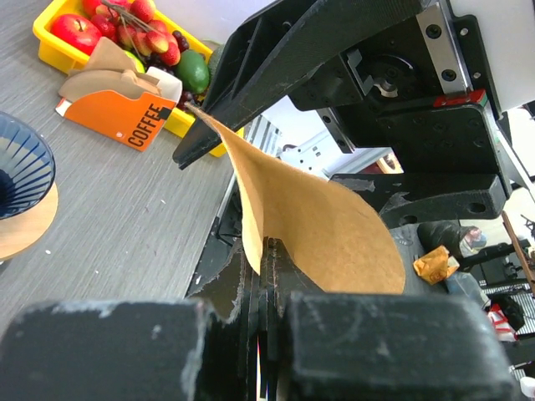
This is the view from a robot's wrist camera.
The approach-axis offset between the TCP and the filter is five inches.
Lining my fingers up with the filter takes a sideways move of eight inches to the left.
